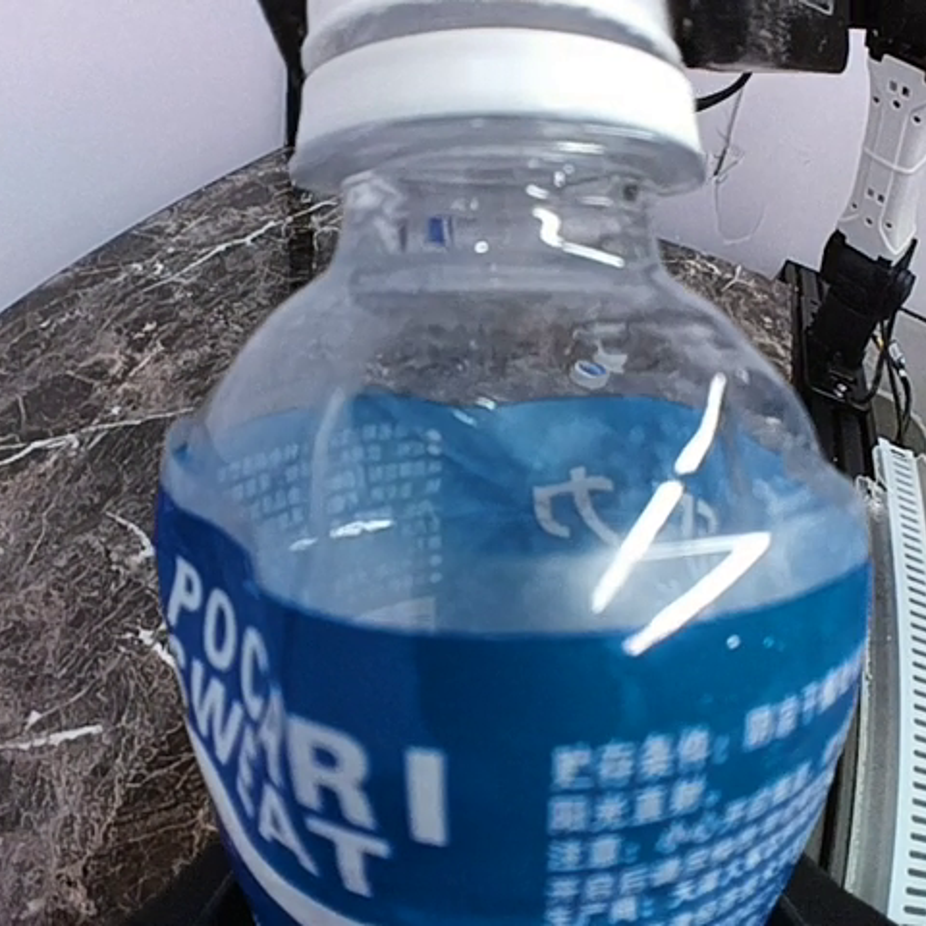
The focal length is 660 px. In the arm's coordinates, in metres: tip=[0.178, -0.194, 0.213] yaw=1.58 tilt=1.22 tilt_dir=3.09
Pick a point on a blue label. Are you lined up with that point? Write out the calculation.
Blue label: at (431, 761)
Where the gripper would land if lowered straight down: (497, 816)
Error right in the picture ~ -0.013 m
Error up in the picture ~ -0.012 m, after correcting for the viewing angle (in raw pixels, the point is above the landing spot)
Picture right, in the arm's axes = (cos(yaw), sin(yaw)) = (cos(1.58), sin(1.58)) = (-0.009, 1.000)
Picture up, in the arm's axes = (-sin(yaw), cos(yaw)) = (-1.000, -0.009)
Move = error right * picture right + error up * picture up = -0.013 * (-0.009, 1.000) + (-0.012) * (-1.000, -0.009) = (0.012, -0.013) m
Goal = tip + move = (0.178, -0.194) + (0.012, -0.013) = (0.190, -0.207) m
Distance to move = sqrt(0.012**2 + (-0.013)**2) = 0.018 m
Lined up (within 0.02 m)? 0.018 < 0.02, so yes
